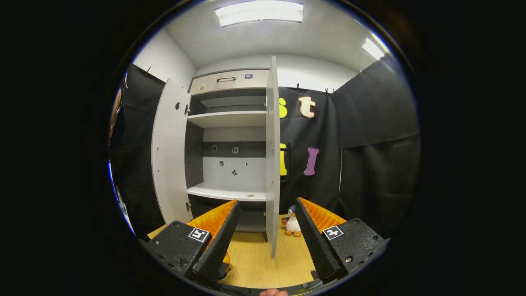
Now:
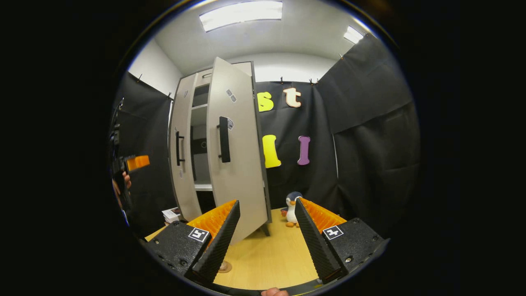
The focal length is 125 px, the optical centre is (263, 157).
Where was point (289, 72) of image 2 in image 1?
[306, 78]
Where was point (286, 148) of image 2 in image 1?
[295, 158]
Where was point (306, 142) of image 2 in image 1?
[315, 154]
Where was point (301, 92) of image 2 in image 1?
[315, 101]
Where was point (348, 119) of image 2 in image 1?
[359, 136]
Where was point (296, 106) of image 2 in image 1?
[309, 116]
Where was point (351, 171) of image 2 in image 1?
[353, 187]
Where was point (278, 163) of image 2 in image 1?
[285, 172]
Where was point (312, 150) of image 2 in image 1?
[319, 162]
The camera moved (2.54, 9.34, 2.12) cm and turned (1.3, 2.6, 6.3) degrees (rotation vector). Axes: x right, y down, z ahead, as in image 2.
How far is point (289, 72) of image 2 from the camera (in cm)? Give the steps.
Same point in image 1: (306, 78)
Lens distortion: too large to triangulate
Estimated depth ≈ 105.2 cm
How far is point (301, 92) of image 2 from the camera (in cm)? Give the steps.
Same point in image 1: (315, 101)
Lens distortion: too large to triangulate
Estimated depth ≈ 102.4 cm
